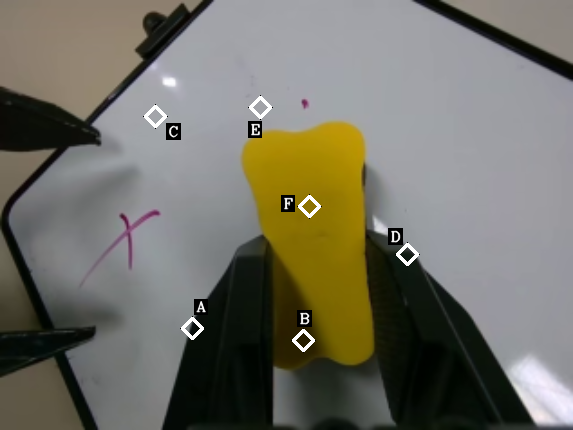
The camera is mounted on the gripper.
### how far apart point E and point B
about 3.7 inches

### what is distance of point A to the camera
about 2.7 inches

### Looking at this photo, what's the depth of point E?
about 5.7 inches

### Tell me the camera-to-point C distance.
about 6.2 inches

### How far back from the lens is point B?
about 3.6 inches

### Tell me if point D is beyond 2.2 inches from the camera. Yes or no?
yes

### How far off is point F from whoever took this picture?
about 3.7 inches

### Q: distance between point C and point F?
about 3.9 inches

